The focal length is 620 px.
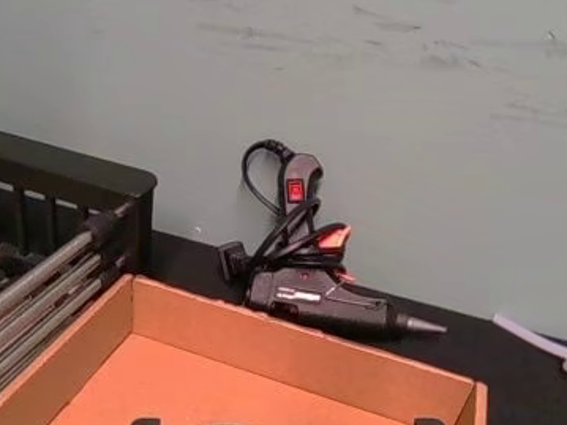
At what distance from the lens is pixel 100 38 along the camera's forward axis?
0.43 m

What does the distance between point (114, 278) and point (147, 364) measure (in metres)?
0.05

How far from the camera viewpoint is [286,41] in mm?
388

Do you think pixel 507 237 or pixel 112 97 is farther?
pixel 112 97

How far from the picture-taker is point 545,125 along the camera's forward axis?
0.36 metres

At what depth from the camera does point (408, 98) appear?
37.9 centimetres

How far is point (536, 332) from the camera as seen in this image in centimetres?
41.6

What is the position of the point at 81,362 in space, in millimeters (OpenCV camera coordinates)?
(-104, 77, 312)

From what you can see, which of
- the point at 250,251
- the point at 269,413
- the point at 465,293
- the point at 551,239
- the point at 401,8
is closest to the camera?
the point at 269,413

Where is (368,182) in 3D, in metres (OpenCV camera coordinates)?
(0.055, -0.019, 0.409)

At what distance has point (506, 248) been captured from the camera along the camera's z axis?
398 mm

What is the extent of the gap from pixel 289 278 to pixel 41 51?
0.804 feet

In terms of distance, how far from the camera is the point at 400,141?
39.1cm

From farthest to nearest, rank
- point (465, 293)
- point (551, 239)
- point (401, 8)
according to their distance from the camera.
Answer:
point (465, 293), point (551, 239), point (401, 8)

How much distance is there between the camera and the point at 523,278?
40.3cm

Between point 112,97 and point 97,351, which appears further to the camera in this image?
point 112,97

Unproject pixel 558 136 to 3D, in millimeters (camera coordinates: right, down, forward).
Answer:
(157, -43, 361)

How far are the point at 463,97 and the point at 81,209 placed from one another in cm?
23.0

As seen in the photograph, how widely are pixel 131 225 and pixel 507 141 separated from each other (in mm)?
222

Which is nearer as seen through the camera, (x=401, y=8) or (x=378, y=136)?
(x=401, y=8)

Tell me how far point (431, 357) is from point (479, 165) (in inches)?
4.77

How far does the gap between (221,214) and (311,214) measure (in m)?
0.09

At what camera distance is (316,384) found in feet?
1.10
